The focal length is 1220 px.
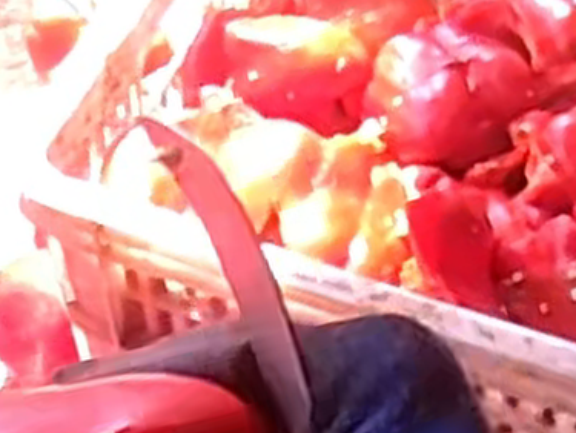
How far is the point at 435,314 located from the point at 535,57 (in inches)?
9.48

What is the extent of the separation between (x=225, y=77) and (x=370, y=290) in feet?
0.773

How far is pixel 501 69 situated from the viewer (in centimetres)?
69.4

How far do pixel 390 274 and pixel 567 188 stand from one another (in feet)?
0.342

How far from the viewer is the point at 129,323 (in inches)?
24.67

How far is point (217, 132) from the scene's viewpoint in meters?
0.650

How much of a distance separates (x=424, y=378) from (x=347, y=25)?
1.777ft

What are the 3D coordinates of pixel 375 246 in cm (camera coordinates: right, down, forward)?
(4.4, 1.5, 61.3)

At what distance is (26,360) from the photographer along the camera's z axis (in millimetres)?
786

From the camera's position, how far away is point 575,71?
68.9cm

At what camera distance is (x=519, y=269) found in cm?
62.3

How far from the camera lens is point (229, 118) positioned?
67.5cm

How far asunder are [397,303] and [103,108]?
0.206 m

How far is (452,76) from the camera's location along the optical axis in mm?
690

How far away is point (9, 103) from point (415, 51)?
17.24 inches

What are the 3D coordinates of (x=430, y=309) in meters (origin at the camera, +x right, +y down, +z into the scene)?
(0.060, 0.039, 0.516)

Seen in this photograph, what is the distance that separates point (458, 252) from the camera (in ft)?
1.954

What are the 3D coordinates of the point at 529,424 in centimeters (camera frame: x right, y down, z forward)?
(11.1, 9.6, 56.5)
